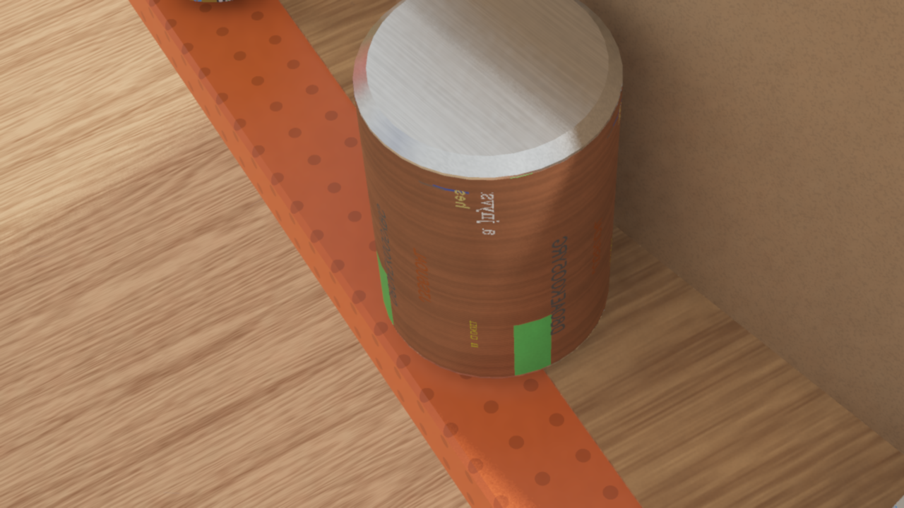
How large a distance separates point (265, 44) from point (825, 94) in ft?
0.826

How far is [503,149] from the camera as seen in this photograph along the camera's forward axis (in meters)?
0.405

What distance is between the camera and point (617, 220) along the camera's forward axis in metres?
0.522

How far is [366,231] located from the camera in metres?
0.531

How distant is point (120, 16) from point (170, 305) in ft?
1.358

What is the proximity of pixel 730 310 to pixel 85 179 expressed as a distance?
1254 mm

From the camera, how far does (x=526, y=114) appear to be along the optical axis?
41.2 cm

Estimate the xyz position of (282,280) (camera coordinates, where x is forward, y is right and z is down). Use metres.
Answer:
(1.567, -0.170, 0.027)

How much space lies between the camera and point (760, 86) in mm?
416

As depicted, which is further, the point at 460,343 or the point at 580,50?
the point at 460,343

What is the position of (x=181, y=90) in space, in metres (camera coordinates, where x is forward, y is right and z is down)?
(1.722, -0.299, -0.181)

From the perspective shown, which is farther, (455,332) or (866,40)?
(455,332)

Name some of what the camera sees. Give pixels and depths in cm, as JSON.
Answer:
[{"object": "can", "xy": [491, 176], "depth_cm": 40.5}]

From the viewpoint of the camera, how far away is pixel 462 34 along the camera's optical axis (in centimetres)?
43.0

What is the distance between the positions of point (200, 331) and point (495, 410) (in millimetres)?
1081

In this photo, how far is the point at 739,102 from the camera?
0.428 metres

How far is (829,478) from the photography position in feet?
1.535

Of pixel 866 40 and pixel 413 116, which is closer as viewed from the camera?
pixel 866 40
